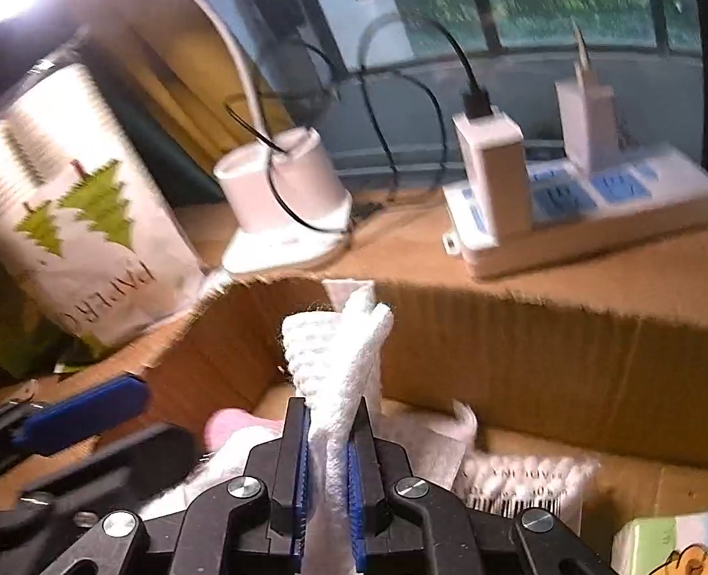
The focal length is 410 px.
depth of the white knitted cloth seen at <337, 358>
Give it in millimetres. approximately 114mm
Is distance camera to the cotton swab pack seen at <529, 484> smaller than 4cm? nope
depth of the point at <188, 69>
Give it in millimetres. approximately 288mm
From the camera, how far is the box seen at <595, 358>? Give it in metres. approximately 0.112m
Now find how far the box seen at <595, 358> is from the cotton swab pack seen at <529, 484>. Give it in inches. approximately 1.7in
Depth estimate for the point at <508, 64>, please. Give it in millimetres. approximately 325mm
